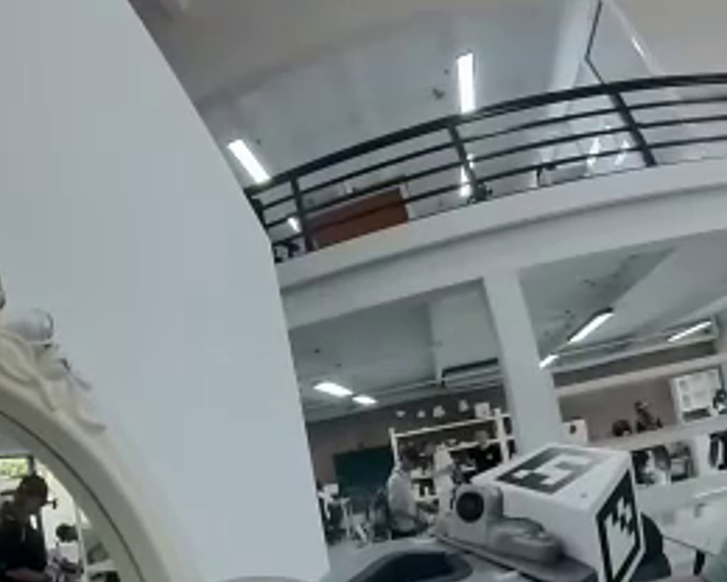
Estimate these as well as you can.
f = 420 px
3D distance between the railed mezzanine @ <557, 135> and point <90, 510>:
402.8 centimeters
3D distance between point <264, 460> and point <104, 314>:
40.7 centimeters
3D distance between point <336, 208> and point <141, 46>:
276.1 centimeters
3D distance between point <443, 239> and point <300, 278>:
99.3 centimeters
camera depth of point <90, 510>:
27.7 centimeters
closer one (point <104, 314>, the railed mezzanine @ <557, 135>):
point <104, 314>
